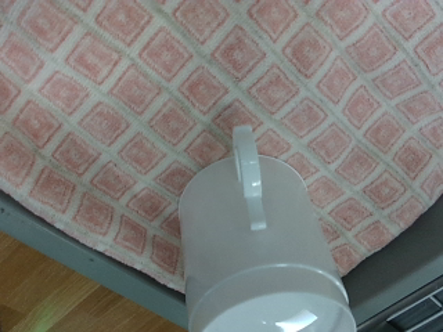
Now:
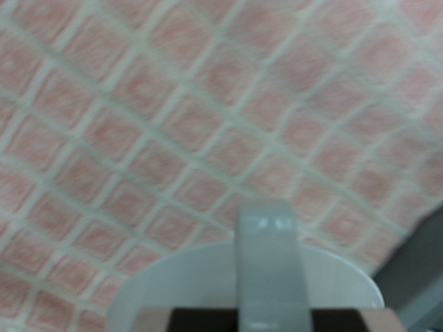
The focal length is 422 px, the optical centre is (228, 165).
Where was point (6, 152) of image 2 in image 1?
[112, 96]
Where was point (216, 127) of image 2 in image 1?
[293, 94]
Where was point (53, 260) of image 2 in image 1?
[134, 190]
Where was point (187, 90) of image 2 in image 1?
[275, 60]
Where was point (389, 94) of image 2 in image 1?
out of view
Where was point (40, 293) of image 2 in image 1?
[122, 216]
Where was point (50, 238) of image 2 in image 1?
[136, 172]
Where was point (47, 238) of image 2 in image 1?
[133, 171]
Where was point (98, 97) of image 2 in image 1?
[199, 58]
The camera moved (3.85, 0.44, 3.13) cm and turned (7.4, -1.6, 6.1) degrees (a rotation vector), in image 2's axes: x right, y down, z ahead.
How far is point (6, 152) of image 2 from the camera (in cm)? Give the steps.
Match in image 1: (112, 96)
Lens distortion: small
With the camera's turn undone = (112, 96) rotated by (-7.4, 1.6, -6.1) degrees = (122, 163)
Parallax in x = 122 − 6 = 116 px
Pixels from centre = 122 − 228 = -106 px
Depth = (focal length × move right − pixels from centre × move ahead) / parallax = (422 × 3.85 − (-106) × 3.13) / 116 = (1624.7 − (-331.78)) / 116 = 1956.48 / 116 = 16.9 cm
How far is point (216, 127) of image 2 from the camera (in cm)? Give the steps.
Match in image 1: (293, 94)
Lens distortion: small
With the camera's turn undone = (293, 94) rotated by (-7.4, 1.6, -6.1) degrees = (299, 142)
Parallax in x = 299 − 216 = 83 px
Pixels from centre = 299 − 228 = 71 px
Depth = (focal length × move right − pixels from centre × move ahead) / parallax = (422 × 3.85 − 71 × 3.13) / 83 = (1624.7 − 222.23) / 83 = 1402.47 / 83 = 16.9 cm
